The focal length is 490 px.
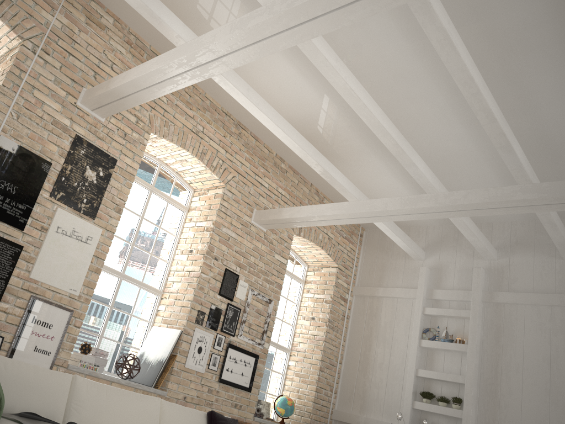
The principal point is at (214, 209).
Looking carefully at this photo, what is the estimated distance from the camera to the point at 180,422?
4.44 meters

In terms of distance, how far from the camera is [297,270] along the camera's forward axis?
9.31 metres

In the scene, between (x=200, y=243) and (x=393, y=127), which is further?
(x=200, y=243)

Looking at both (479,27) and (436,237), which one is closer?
(479,27)

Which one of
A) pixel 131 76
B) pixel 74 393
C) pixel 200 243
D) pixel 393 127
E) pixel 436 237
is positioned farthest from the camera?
pixel 436 237

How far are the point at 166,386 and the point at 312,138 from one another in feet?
13.2

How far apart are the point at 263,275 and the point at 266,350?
1126 millimetres

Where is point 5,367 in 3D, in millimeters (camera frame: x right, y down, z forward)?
(-1470, 1112, 3453)

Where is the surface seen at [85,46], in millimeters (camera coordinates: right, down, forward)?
(-1477, -1863, 5611)

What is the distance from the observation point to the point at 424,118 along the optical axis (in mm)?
6195

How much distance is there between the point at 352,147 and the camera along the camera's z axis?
23.7ft

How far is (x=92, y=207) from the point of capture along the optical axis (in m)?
5.51

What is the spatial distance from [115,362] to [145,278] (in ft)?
3.83

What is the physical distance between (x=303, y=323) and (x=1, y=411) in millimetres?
6851

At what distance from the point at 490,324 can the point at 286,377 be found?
341 cm

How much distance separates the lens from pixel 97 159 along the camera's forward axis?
5596 millimetres

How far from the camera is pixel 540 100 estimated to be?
5.39 m

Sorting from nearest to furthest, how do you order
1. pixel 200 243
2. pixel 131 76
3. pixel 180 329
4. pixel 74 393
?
1. pixel 74 393
2. pixel 131 76
3. pixel 180 329
4. pixel 200 243

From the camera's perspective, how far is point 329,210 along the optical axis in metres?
6.51

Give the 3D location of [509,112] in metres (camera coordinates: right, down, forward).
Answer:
(3.42, -1.12, 5.70)

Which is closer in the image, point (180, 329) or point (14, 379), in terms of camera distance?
point (14, 379)

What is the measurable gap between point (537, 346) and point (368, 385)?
2629 mm

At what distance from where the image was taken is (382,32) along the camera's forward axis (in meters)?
5.11
